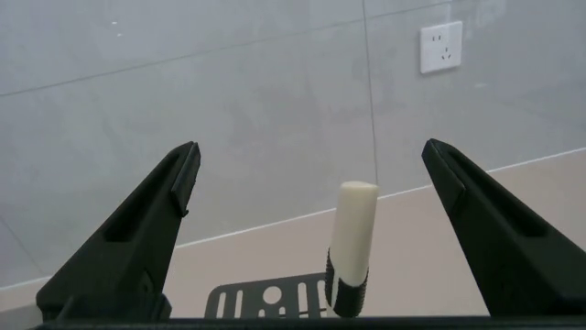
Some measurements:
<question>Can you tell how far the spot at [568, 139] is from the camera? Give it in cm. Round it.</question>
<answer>74cm.</answer>
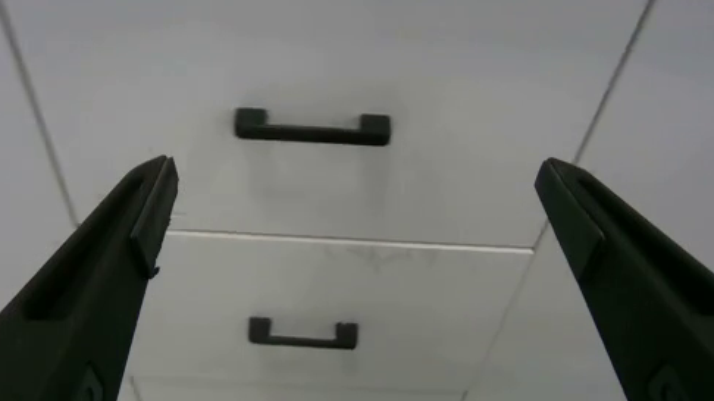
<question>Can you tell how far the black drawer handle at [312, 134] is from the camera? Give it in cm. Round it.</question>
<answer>29cm.</answer>
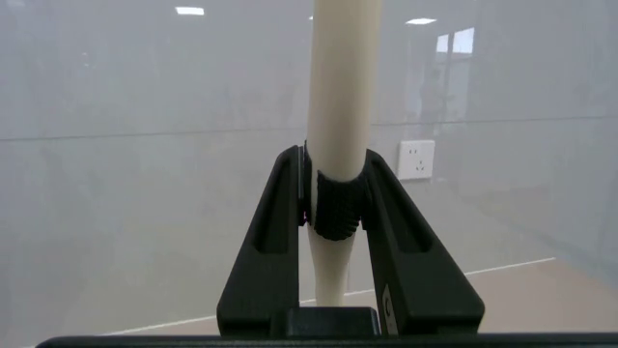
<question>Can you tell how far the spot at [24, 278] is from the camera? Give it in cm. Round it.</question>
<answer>56cm.</answer>
